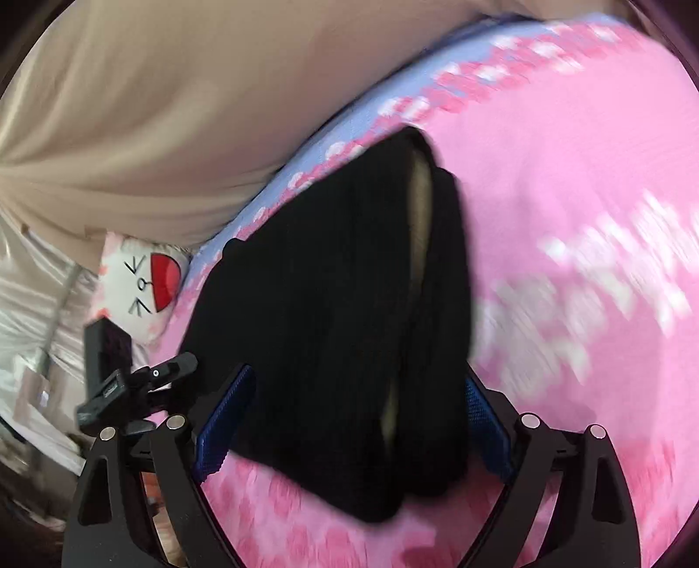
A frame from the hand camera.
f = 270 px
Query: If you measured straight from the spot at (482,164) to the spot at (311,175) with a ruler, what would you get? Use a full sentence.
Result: In the real scene, the spot at (482,164) and the spot at (311,175) are separated by 25.5 cm, point to point.
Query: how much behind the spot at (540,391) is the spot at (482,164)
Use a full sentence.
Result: Taking the spot at (540,391) as the reference, the spot at (482,164) is farther away by 5.9 cm.
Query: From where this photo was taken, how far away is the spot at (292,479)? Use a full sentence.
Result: The range from the camera to the spot at (292,479) is 12.0 cm.
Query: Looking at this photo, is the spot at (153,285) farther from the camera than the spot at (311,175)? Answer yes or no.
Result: yes
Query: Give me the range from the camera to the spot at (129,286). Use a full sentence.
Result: The camera sees the spot at (129,286) at a depth of 60.9 cm.
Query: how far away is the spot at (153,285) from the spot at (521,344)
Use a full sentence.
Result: The actual distance between the spot at (521,344) and the spot at (153,285) is close to 86.7 cm.
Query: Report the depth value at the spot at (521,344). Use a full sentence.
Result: The picture puts the spot at (521,344) at a depth of 8.9 cm.
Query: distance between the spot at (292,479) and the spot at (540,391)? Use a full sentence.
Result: Measured point to point, the spot at (292,479) and the spot at (540,391) are 12.9 cm apart.
